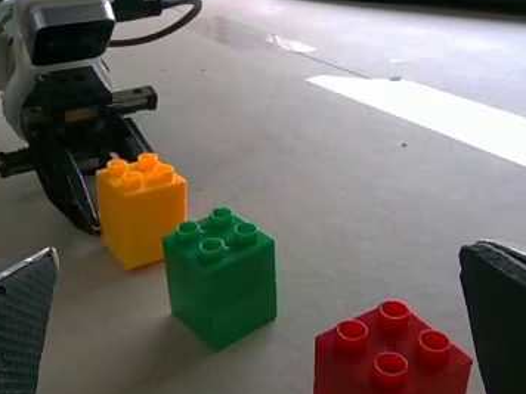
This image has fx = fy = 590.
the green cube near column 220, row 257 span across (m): 0.041
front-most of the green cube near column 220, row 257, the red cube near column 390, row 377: red cube
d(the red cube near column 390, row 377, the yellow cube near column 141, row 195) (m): 0.137
